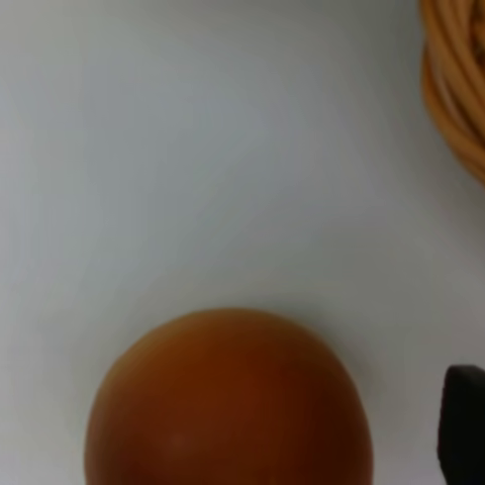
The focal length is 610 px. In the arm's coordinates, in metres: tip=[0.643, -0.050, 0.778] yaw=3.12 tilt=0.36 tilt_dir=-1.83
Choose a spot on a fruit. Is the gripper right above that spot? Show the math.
Fruit: pixel (228, 399)
Going straight down, the gripper lands at: (199, 366)
Gap right in the image: about 0.006 m
Gap up in the image: about -0.007 m
Image right, in the arm's axes = (cos(yaw), sin(yaw)) = (cos(3.12), sin(3.12)) = (-1.000, 0.022)
Image up, in the arm's axes = (-sin(yaw), cos(yaw)) = (-0.022, -1.000)
Move = gap right * image right + gap up * image up = 0.006 * (-1.000, 0.022) + (-0.007) * (-0.022, -1.000) = (-0.006, 0.007) m
New position = tip + move = (0.643, -0.050) + (-0.006, 0.007) = (0.637, -0.043) m
Length of the move = sqrt((-0.006)^2 + 0.007^2) = 0.009 m
Lined up (within 0.02 m)? 0.009 < 0.02, so yes
